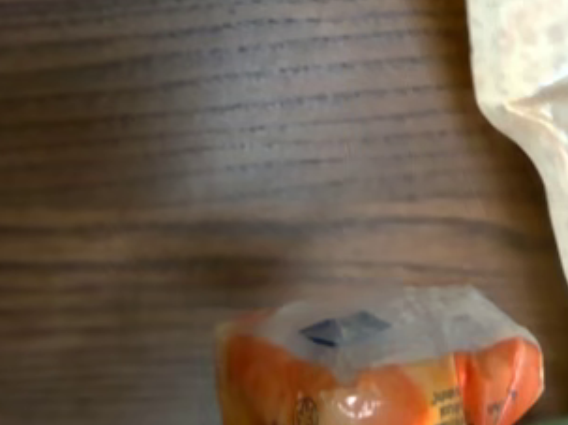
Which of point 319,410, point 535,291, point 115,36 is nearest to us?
point 319,410

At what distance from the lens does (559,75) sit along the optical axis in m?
0.16

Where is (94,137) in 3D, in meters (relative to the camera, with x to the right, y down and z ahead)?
(-0.047, -0.018, 0.160)

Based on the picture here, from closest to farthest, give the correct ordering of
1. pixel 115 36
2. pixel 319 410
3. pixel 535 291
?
pixel 319 410 → pixel 115 36 → pixel 535 291

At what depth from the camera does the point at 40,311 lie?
0.16 metres

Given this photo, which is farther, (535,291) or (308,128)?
(535,291)

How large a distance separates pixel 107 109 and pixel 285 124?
0.04m

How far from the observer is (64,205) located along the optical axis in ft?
0.53

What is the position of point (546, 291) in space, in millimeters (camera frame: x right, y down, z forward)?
(86, 26, 191)

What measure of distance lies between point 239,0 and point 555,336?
5.65 inches

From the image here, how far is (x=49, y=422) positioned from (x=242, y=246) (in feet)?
0.23

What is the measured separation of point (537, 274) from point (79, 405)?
143mm

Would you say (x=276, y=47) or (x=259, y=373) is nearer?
(x=259, y=373)

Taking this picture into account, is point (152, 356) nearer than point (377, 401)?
No

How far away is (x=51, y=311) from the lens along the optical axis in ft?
0.54

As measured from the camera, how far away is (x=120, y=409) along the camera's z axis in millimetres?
170

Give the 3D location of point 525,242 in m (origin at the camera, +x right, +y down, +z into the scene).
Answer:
(0.077, 0.010, 0.187)

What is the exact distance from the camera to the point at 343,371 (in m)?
0.07

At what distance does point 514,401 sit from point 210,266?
0.11 meters

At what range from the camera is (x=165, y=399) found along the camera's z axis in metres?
0.17

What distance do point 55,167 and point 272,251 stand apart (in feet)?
0.20

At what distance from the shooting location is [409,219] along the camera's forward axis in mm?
179

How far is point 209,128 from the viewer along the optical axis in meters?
0.17
